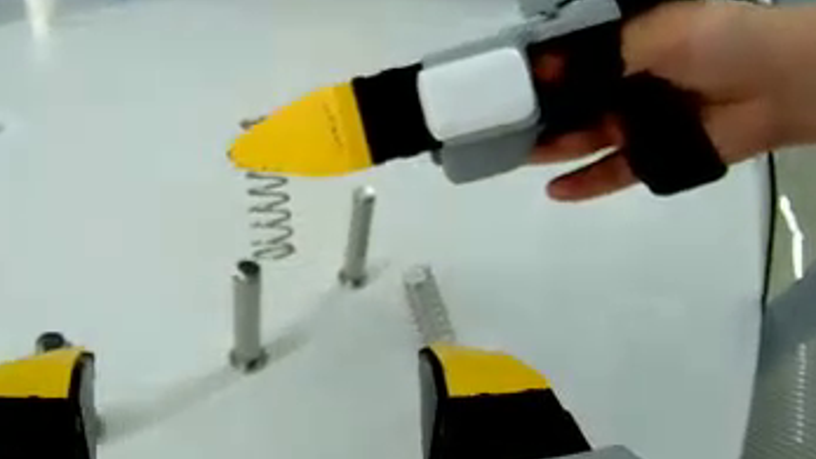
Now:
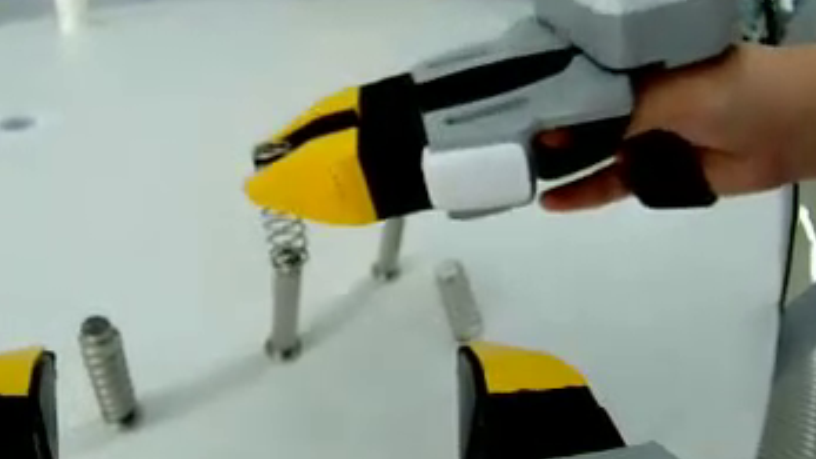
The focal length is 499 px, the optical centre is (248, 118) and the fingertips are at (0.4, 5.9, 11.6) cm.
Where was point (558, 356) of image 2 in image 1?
[519, 358]
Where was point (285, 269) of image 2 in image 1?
[245, 279]
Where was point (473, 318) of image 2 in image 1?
[443, 324]
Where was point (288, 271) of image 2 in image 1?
[248, 281]
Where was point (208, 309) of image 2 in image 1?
[172, 319]
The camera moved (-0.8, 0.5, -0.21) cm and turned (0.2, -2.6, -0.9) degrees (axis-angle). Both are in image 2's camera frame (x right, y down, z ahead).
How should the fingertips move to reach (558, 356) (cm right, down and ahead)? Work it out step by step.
In image 1: (519, 358)
Lens distortion: too large to triangulate
Depth by eye ≈ 19.4 cm
Right of the camera ≈ 15.5 cm
Down from the camera ≈ 11.9 cm
Offset = (right, down, depth) - fingertips = (15.5, 11.9, 19.4) - (0.4, 5.9, 11.6) = (15.1, 6.0, 7.8) cm
Would closing now pinch that exact spot? no
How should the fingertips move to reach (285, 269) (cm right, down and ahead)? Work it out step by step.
In image 1: (245, 279)
Lens distortion: small
Without the rotation = (245, 279) rotated by (-0.2, 2.6, 0.9) degrees = (265, 281)
Disparity in x = 265 - 285 = -20 px
Pixels from centre = 265 - 248 = 17 px
Depth = (focal length × move right - pixels from centre × move ahead) / disparity = (499 × (-0.8) - 17 × (-0.21)) / (-20) = (-399.2 - (-3.57)) / (-20) = -395.63 / (-20) = 19.8 cm
Right of the camera ≈ 1.5 cm
Down from the camera ≈ 6.2 cm
Offset = (right, down, depth) - fingertips = (1.5, 6.2, 19.8) - (0.4, 5.9, 11.6) = (1.1, 0.3, 8.2) cm
Would closing now pinch that exact spot? no
